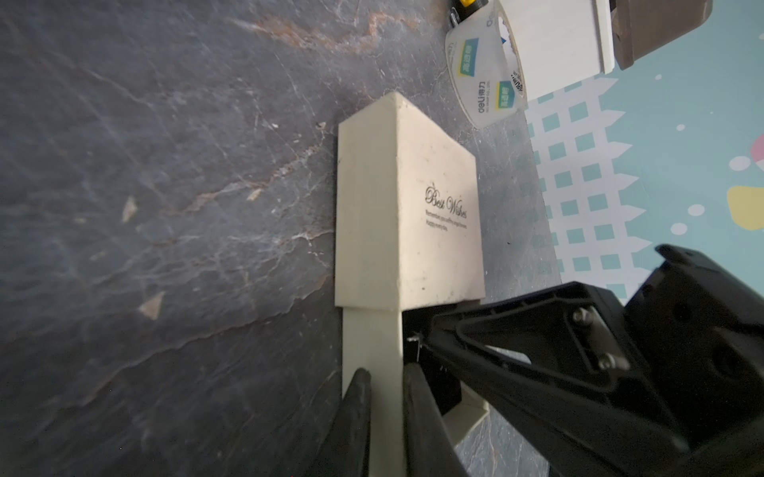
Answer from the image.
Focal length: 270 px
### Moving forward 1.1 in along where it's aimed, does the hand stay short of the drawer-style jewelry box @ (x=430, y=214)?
yep

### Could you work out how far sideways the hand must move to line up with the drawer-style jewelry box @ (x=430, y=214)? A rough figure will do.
2 cm to the right

